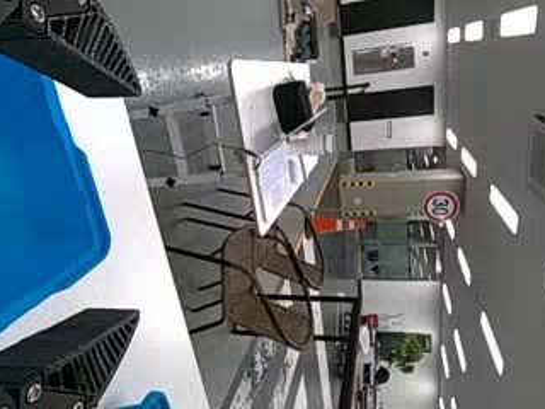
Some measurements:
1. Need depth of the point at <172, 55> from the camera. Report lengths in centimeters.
Roughly 215.3 centimeters.
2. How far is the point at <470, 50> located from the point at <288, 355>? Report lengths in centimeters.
Approximately 624.1 centimeters.
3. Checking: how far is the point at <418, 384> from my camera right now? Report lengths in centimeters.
936.6 centimeters, roughly.
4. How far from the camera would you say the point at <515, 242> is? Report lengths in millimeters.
Depth: 4849 millimeters.
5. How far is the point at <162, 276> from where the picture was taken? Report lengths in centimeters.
It's 64.3 centimeters away.
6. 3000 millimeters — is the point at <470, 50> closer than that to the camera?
nope
